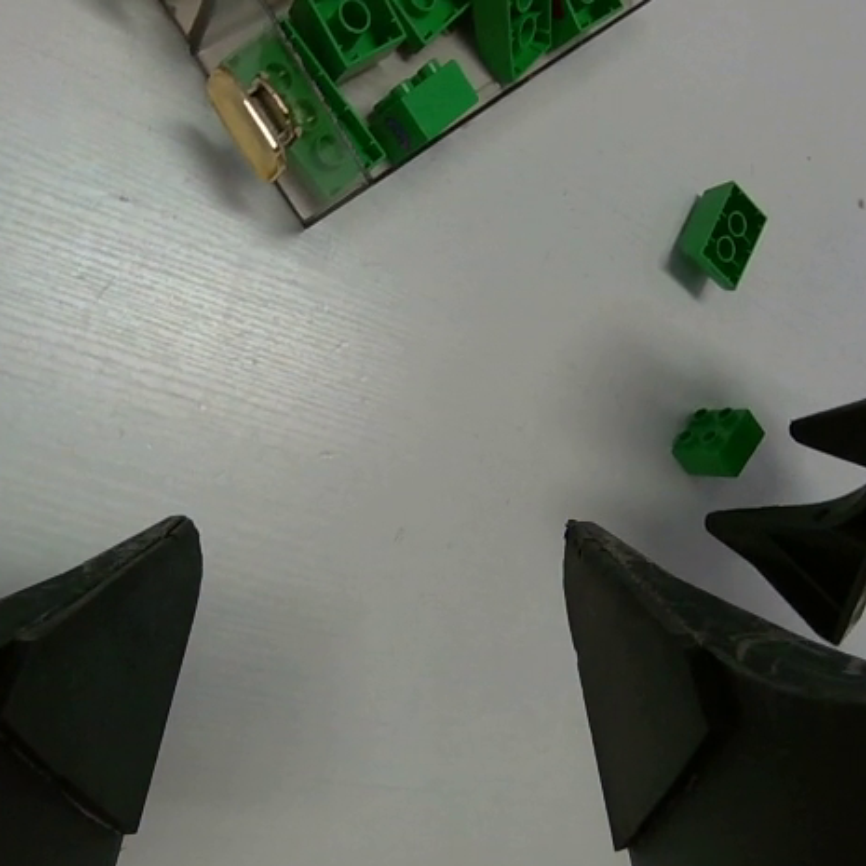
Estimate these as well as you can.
How long is the green brick at 425,103 in actual size?
42 millimetres.
Any idea how wide the green brick at 425,103 is?
24 millimetres.
The dark green lego at 719,442 is how far from the camera?
370 millimetres.
What's the minimum gripper opening that fits around the dark green lego at 719,442?
42 millimetres.
How far back from the lens is the green brick at 425,103?
283 millimetres.
